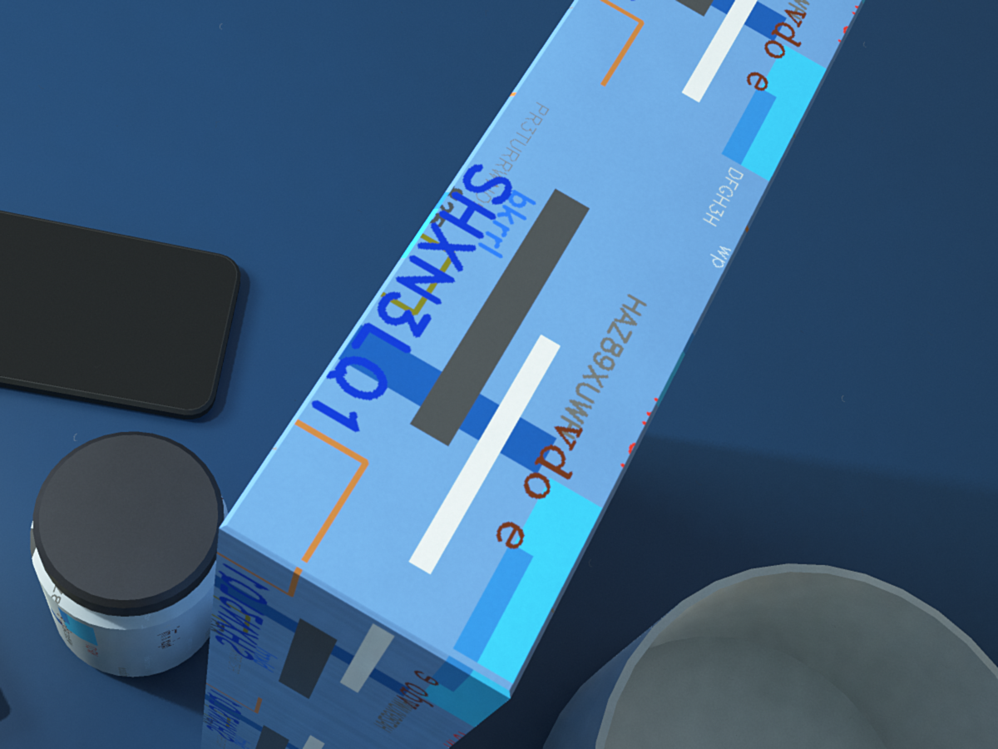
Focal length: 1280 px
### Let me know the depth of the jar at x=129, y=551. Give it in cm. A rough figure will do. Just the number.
40

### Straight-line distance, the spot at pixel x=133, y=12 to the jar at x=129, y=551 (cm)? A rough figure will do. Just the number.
31

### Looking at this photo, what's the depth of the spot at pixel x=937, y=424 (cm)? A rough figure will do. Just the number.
61

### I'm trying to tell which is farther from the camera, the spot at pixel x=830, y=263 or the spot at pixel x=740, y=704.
spot at pixel x=830, y=263

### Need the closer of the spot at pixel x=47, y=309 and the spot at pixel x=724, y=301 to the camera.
spot at pixel x=47, y=309

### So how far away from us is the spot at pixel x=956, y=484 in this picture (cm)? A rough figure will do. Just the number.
60

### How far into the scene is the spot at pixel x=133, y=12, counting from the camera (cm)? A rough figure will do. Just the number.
61

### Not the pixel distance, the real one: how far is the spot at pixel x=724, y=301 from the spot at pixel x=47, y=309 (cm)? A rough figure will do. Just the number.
30

